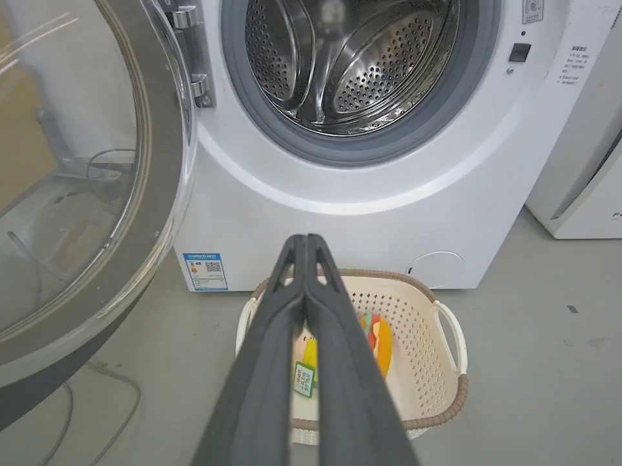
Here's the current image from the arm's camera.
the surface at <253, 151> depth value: 47 cm
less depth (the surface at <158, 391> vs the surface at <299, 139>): the surface at <299, 139>
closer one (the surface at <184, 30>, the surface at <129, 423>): the surface at <184, 30>
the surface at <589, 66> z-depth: 38 cm
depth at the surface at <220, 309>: 66 cm
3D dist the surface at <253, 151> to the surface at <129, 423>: 47 cm
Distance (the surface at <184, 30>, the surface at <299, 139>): 19 cm
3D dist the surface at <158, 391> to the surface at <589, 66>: 79 cm
